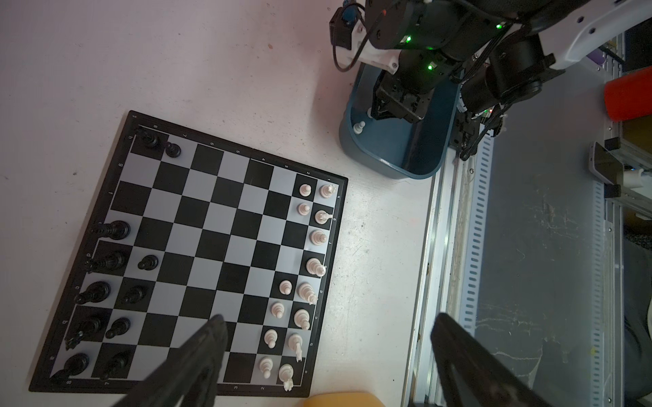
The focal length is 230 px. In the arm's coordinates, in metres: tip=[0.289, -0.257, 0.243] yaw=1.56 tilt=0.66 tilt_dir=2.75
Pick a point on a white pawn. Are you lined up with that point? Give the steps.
White pawn: pixel (266, 365)
Where the gripper would land, going straight down: (278, 264)
Offset right in the picture ≈ -0.013 m
Offset up in the picture ≈ -0.110 m
Picture right, in the arm's axes = (cos(yaw), sin(yaw)) = (cos(1.56), sin(1.56)) = (0.011, 1.000)
Picture up, in the arm's axes = (-sin(yaw), cos(yaw)) = (-1.000, 0.011)
Move = offset right × picture right + offset up × picture up = -0.013 × (0.011, 1.000) + (-0.110) × (-1.000, 0.011) = (0.110, -0.014) m
New position = tip + move = (0.289, -0.257) + (0.110, -0.014) = (0.399, -0.271) m
Length of the move = √(0.110² + (-0.014)²) = 0.111 m
Lined up (within 0.02 m)? 0.111 ≥ 0.02, so no
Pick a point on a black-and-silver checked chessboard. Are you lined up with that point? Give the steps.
Black-and-silver checked chessboard: pixel (207, 205)
Where the gripper would land, going straight down: (278, 264)
Offset right in the picture ≈ -0.089 m
Offset up in the picture ≈ 0.070 m
Picture right, in the arm's axes = (cos(yaw), sin(yaw)) = (cos(1.56), sin(1.56)) = (0.011, 1.000)
Picture up, in the arm's axes = (-sin(yaw), cos(yaw)) = (-1.000, 0.011)
Move = offset right × picture right + offset up × picture up = -0.089 × (0.011, 1.000) + 0.070 × (-1.000, 0.011) = (-0.071, -0.088) m
New position = tip + move = (0.289, -0.257) + (-0.071, -0.088) = (0.218, -0.345) m
Length of the move = √((-0.071)² + (-0.088)²) = 0.113 m
Lined up (within 0.02 m)? 0.113 ≥ 0.02, so no
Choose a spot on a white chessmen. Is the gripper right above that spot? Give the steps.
White chessmen: pixel (315, 267)
Where the gripper would land, going straight down: (278, 264)
Offset right in the picture ≈ 0.044 m
Offset up in the picture ≈ -0.003 m
Picture right, in the arm's axes = (cos(yaw), sin(yaw)) = (cos(1.56), sin(1.56)) = (0.011, 1.000)
Picture up, in the arm's axes = (-sin(yaw), cos(yaw)) = (-1.000, 0.011)
Move = offset right × picture right + offset up × picture up = 0.044 × (0.011, 1.000) + (-0.003) × (-1.000, 0.011) = (0.003, 0.044) m
New position = tip + move = (0.289, -0.257) + (0.003, 0.044) = (0.292, -0.213) m
Length of the move = √(0.003² + 0.044²) = 0.044 m
Lined up (within 0.02 m)? 0.044 ≥ 0.02, so no
